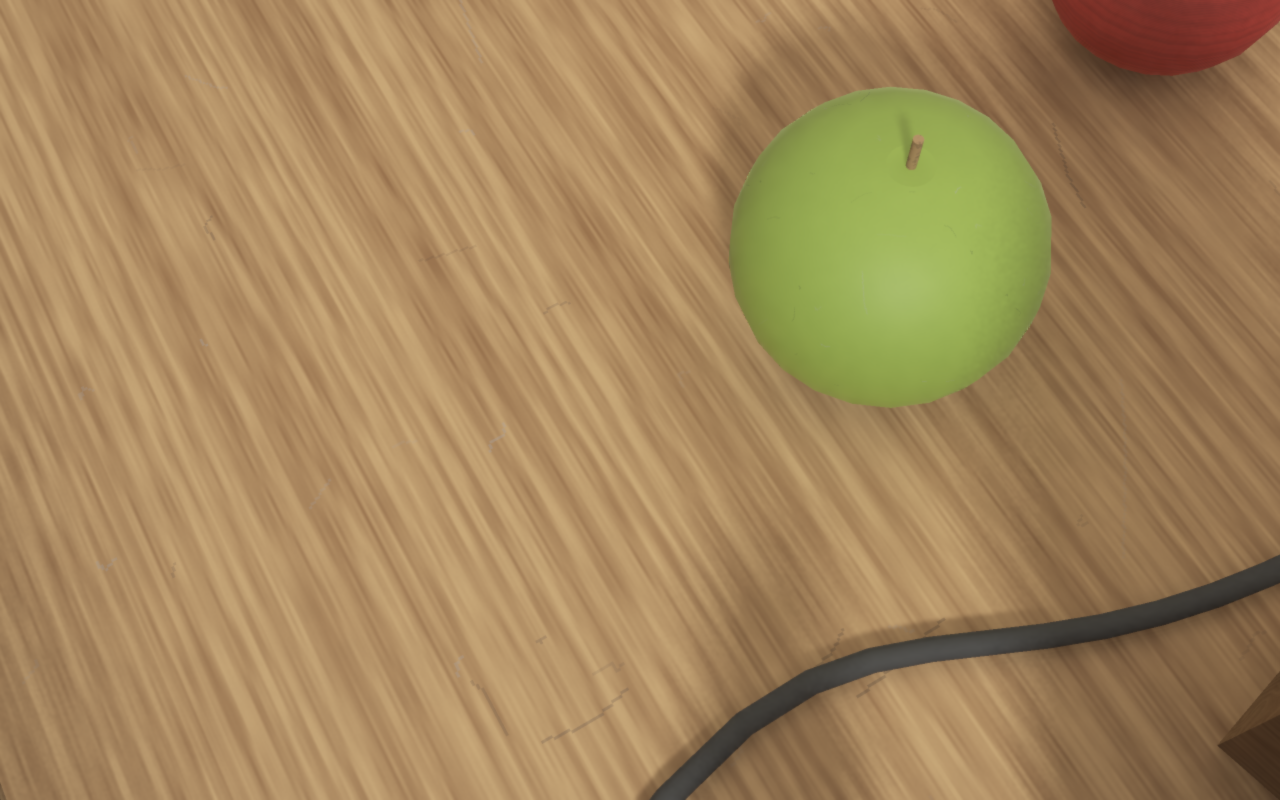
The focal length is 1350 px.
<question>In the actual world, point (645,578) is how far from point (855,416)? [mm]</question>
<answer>approximately 72 millimetres</answer>
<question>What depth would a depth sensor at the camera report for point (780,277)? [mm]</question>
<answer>approximately 317 millimetres</answer>
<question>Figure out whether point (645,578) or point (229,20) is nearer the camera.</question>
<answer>point (645,578)</answer>
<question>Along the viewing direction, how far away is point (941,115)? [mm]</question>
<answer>approximately 318 millimetres</answer>
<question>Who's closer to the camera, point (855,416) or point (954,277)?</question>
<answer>point (954,277)</answer>
